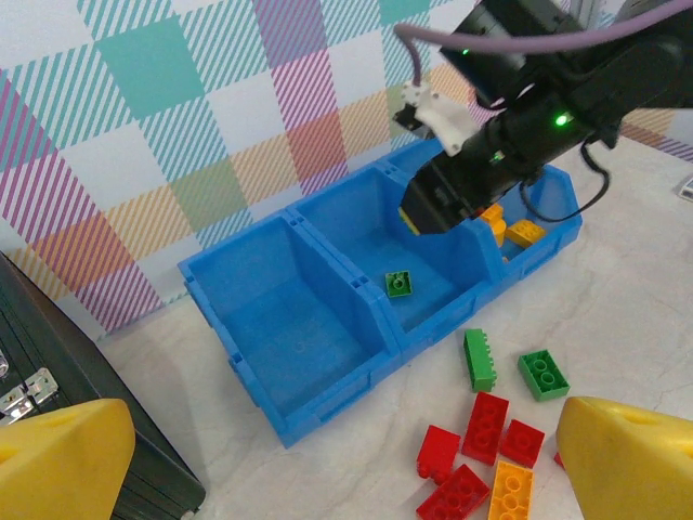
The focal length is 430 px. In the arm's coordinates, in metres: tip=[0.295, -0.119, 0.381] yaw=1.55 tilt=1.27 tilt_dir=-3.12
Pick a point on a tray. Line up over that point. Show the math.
Tray: pixel (326, 406)
Spot straight below the gripper: below the image
Error right in the image ≈ -0.060 m
Error up in the image ≈ 0.172 m
Image right, in the arm's axes = (cos(yaw), sin(yaw)) = (cos(1.55), sin(1.55)) = (0.021, 1.000)
Image up, in the arm's axes = (-sin(yaw), cos(yaw)) = (-1.000, 0.021)
Move = error right · image right + error up · image up = -0.060 · (0.021, 1.000) + 0.172 · (-1.000, 0.021) = (-0.173, -0.056) m
Goal = tip + move = (0.295, -0.119) + (-0.173, -0.056) = (0.122, -0.175) m
Length of the move = √((-0.173)² + (-0.056)²) = 0.182 m
Lined up to begin with (within 0.02 m)? 0.182 ≥ 0.02, so no
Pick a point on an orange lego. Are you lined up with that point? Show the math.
Orange lego: pixel (511, 493)
Spot straight below the gripper: below the image
Error right in the image ≈ 0.105 m
Error up in the image ≈ 0.089 m
Image right, in the arm's axes = (cos(yaw), sin(yaw)) = (cos(1.55), sin(1.55)) = (0.021, 1.000)
Image up, in the arm's axes = (-sin(yaw), cos(yaw)) = (-1.000, 0.021)
Move = error right · image right + error up · image up = 0.105 · (0.021, 1.000) + 0.089 · (-1.000, 0.021) = (-0.087, 0.107) m
Goal = tip + move = (0.295, -0.119) + (-0.087, 0.107) = (0.208, -0.012) m
Length of the move = √((-0.087)² + 0.107²) = 0.138 m
Lined up (within 0.02 m)? 0.138 ≥ 0.02, so no
